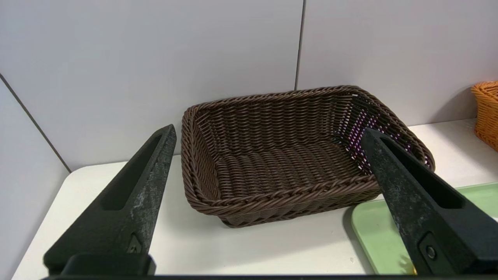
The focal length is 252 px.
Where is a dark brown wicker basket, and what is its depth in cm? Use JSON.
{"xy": [296, 156], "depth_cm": 43.0}
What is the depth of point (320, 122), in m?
0.439
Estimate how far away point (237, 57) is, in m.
0.360
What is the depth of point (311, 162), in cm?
41.8
